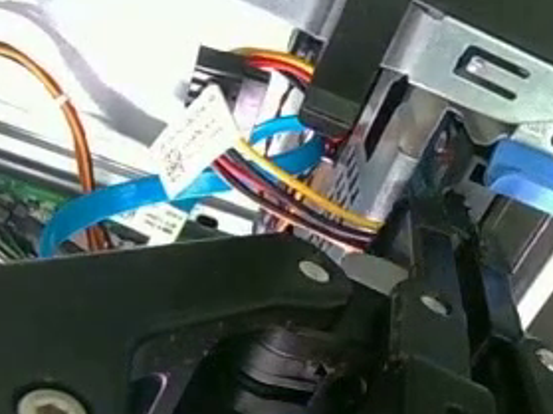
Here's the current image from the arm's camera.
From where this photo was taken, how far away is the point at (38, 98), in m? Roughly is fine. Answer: 0.31
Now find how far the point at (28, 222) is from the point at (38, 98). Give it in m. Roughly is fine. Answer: 0.06
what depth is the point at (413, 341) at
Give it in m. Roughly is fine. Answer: 0.10
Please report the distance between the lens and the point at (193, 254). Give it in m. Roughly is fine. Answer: 0.10
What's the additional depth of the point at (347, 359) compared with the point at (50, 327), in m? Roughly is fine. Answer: 0.03
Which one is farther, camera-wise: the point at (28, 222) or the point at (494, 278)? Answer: point at (28, 222)
